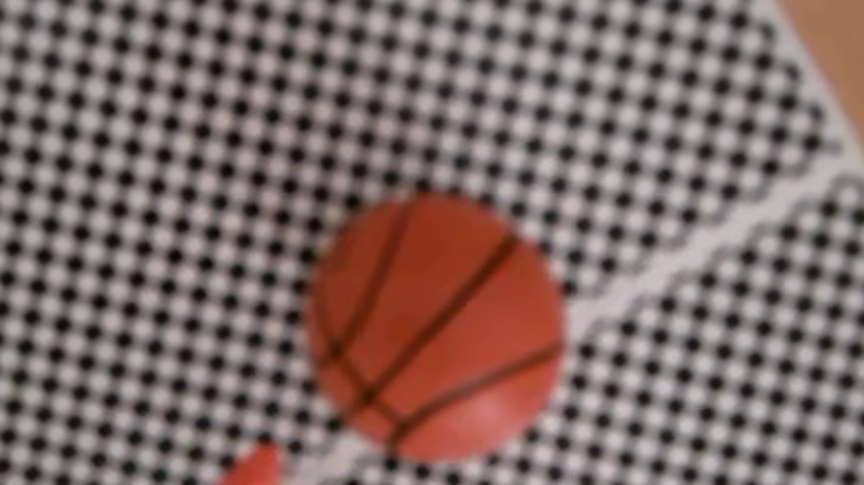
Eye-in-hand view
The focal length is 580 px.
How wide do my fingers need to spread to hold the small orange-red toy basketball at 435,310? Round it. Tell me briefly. The physical width of the small orange-red toy basketball at 435,310 comes out to 6 cm.
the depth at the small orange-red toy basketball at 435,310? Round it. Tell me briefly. The small orange-red toy basketball at 435,310 appears at a camera distance of 12 cm.
